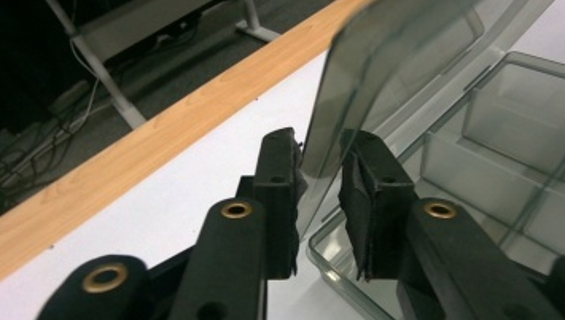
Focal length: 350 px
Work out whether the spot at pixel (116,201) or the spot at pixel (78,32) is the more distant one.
The spot at pixel (78,32).

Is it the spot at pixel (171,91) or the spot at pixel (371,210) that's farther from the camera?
The spot at pixel (171,91).

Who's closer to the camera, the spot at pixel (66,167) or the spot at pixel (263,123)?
The spot at pixel (263,123).

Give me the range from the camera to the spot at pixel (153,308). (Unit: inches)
~2.5 inches.

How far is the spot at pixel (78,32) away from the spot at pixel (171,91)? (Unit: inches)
~16.8 inches.

